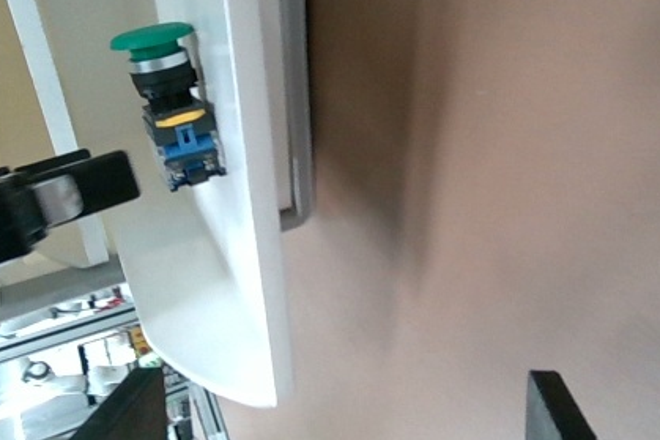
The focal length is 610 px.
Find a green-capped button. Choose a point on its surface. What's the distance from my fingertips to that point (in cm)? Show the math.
Where the fingertips would meet: at (346, 403), depth ≈ 16.4 cm
Green-capped button: at (150, 43), depth ≈ 32.0 cm
Ahead = object depth - fingertip depth = 32.0 - 16.4 = 15.6 cm
Right of the fingertips ≈ -11.3 cm
Down from the fingertips ≈ -13.0 cm
Total distance = √(ahead² + right² + down²) = √(15.6² + (-11.3)² + (-13.0)²) = 23.2 cm
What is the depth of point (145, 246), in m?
0.421
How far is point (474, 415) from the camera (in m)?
0.319
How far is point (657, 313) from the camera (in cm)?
19.3
